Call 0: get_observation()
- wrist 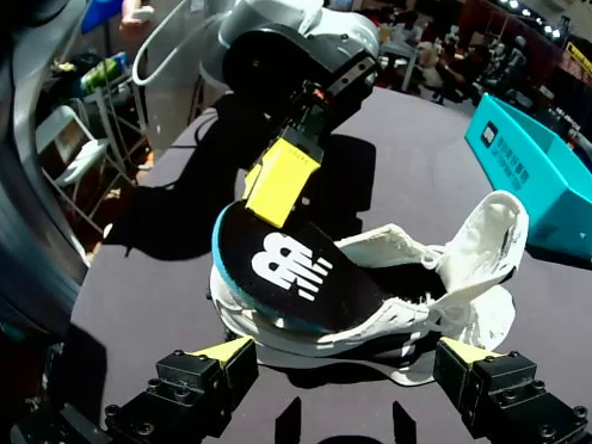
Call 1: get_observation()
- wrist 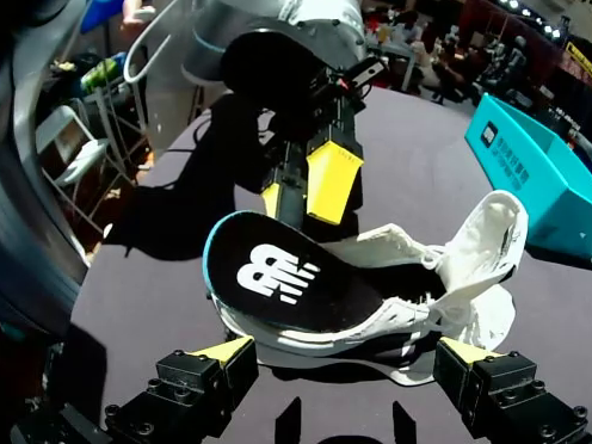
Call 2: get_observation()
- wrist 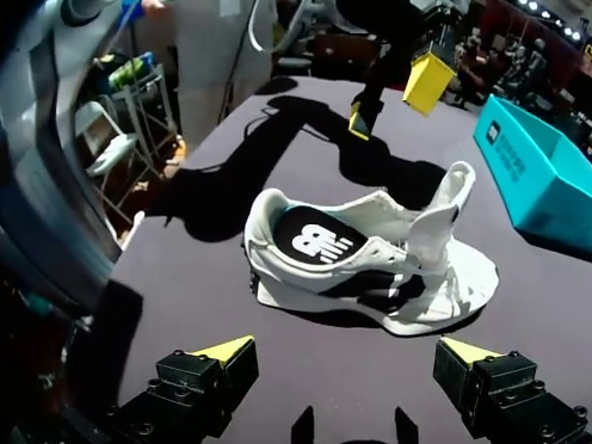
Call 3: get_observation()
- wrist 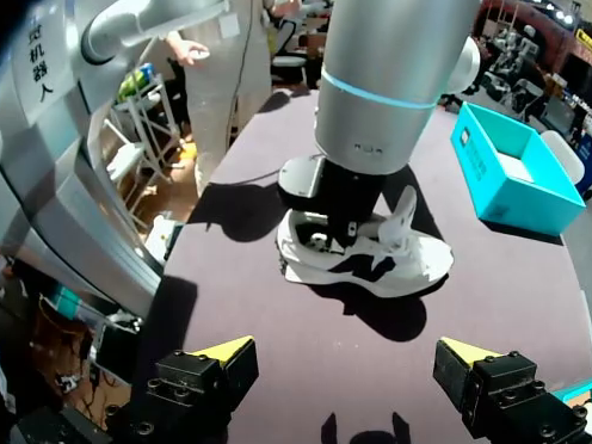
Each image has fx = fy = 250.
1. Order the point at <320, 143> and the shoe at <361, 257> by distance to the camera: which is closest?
The point at <320, 143>
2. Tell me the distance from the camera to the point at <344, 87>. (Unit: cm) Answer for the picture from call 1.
15.5 cm
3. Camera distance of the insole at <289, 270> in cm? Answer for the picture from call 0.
11.5 cm
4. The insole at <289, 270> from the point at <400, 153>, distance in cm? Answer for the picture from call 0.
40.5 cm
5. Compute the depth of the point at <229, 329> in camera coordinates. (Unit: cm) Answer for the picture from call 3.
36.8 cm
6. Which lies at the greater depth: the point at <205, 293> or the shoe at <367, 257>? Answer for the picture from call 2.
The point at <205, 293>
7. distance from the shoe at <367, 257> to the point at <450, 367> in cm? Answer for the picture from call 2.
11.8 cm
